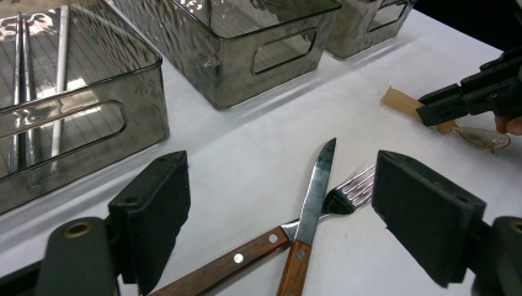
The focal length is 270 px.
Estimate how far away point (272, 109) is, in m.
0.274
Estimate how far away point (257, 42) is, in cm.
22.4
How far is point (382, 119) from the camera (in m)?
0.289
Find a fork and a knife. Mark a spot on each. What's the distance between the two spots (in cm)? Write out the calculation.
Fork: at (349, 196), depth ≈ 21.9 cm
Knife: at (272, 242), depth ≈ 18.0 cm
Offset across the image ≈ 6.9 cm
Depth offset = 21.9 − 18.0 = 3.9 cm
Distance = √(offset across the image² + depth offset²) = √(6.9² + 3.9²) = 7.9 cm
